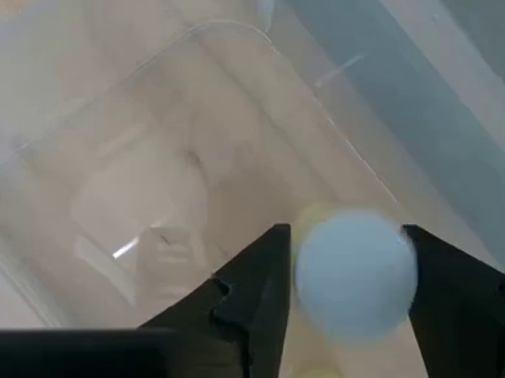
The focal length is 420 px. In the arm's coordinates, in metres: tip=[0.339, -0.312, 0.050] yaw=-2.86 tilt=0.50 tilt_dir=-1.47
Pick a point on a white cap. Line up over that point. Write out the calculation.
White cap: at (351, 273)
Going straight down, the gripper lands at: (351, 238)
Error right in the image ≈ -0.004 m
Error up in the image ≈ -0.007 m
Image right, in the arm's axes = (cos(yaw), sin(yaw)) = (cos(-2.86), sin(-2.86)) = (-0.961, -0.278)
Image up, in the arm's axes = (-sin(yaw), cos(yaw)) = (0.278, -0.961)
Move = error right · image right + error up · image up = -0.004 · (-0.961, -0.278) + (-0.007) · (0.278, -0.961) = (0.002, 0.008) m
Target = tip + move = (0.339, -0.312) + (0.002, 0.008) = (0.341, -0.304) m
Length of the move = √(0.002² + 0.008²) = 0.008 m
Lined up before the move (within 0.02 m)? 0.008 < 0.02, so yes
